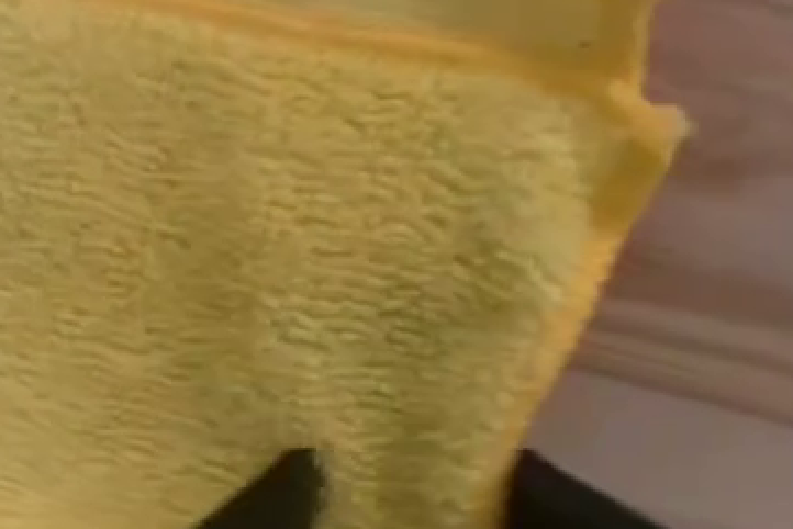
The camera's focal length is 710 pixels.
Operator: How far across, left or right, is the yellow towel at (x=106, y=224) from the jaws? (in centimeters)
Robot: 4.7 left
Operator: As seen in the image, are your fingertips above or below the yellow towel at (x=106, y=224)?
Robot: below
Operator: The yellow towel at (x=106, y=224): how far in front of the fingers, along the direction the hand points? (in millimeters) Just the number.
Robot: 11
